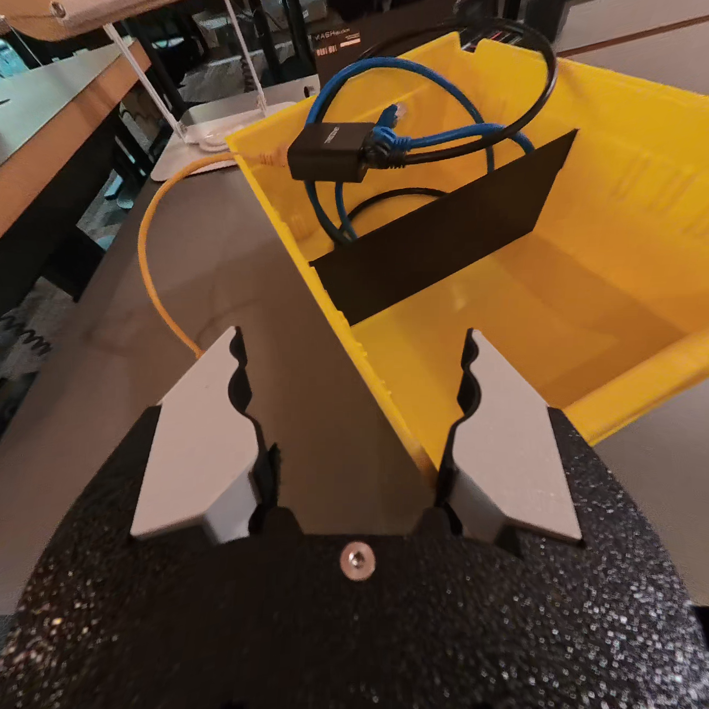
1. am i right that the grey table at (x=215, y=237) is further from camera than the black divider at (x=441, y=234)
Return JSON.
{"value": true}
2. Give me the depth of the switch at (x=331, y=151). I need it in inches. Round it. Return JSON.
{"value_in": 7}
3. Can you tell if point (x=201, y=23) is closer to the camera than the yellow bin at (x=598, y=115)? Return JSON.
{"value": false}
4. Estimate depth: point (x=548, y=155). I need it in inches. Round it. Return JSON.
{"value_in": 8}
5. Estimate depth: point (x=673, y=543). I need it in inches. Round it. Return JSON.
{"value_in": 6}
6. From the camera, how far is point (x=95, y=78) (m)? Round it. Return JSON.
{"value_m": 0.39}
